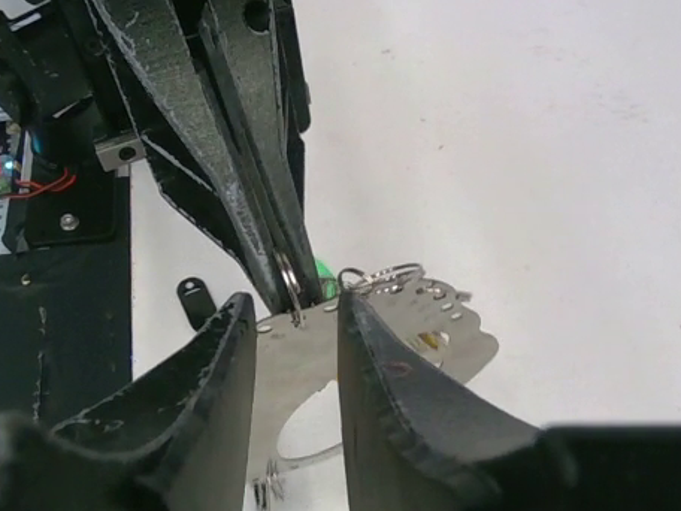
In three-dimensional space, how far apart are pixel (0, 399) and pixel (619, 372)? 42.5 cm
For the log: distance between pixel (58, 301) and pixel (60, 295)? 0.5 cm
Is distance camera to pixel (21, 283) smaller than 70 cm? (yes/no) yes
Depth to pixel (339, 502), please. 40.3 cm
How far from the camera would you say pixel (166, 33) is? 16.7 cm
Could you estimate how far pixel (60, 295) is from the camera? 46.4 cm
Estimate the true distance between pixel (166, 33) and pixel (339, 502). 32.0 cm
